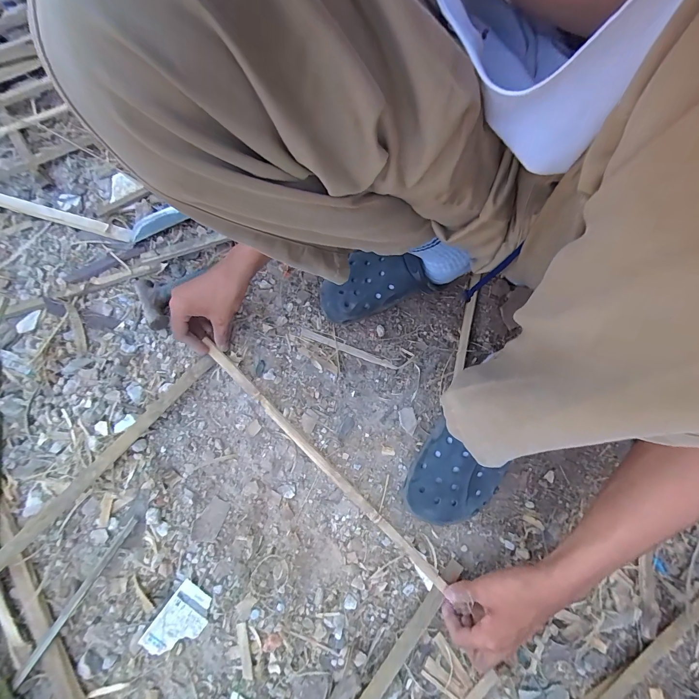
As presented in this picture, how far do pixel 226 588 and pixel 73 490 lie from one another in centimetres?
24.6

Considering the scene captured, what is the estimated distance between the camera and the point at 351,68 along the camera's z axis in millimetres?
167

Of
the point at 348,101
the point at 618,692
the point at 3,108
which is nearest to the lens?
the point at 348,101

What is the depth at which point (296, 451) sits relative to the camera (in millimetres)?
505

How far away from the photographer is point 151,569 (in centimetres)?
45.7

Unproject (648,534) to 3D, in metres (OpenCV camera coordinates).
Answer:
(0.277, 0.172, 0.310)

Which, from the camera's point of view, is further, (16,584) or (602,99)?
(16,584)

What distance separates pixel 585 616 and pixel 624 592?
62mm

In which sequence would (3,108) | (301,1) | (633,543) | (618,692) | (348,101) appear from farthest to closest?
(3,108)
(618,692)
(633,543)
(348,101)
(301,1)

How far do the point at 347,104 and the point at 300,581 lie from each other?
53.9 centimetres

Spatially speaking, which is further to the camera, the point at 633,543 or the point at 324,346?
the point at 324,346

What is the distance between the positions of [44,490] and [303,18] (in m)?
0.625

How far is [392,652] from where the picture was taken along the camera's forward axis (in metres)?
0.426

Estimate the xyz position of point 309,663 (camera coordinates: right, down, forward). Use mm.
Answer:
(-52, 403, 430)

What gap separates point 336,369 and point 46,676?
53.7 cm

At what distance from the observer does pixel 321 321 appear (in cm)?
56.3

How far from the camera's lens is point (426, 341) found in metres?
0.557

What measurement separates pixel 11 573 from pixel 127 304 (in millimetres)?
400

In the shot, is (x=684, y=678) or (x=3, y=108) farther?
(x=3, y=108)

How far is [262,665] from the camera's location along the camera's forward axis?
431mm

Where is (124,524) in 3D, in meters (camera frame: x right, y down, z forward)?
(-0.313, 0.244, 0.465)

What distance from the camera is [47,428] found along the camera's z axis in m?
0.495

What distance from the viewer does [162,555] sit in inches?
18.04
